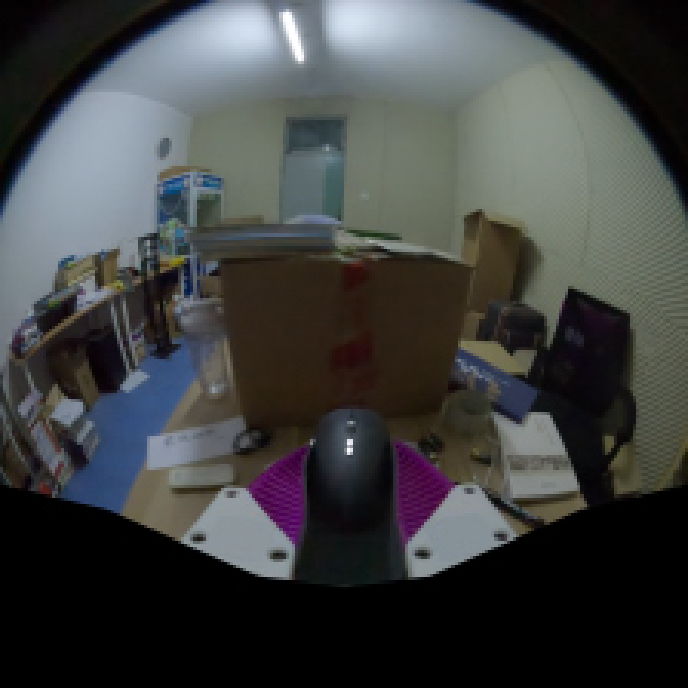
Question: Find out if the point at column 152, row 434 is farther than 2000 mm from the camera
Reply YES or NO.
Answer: NO

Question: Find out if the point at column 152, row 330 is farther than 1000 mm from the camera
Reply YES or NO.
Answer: YES

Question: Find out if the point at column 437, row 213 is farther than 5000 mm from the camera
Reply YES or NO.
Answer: NO

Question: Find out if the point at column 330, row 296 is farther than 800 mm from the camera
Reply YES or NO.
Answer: NO

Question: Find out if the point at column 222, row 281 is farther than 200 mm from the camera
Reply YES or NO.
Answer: YES

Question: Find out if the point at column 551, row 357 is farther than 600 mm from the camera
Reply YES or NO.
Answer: YES

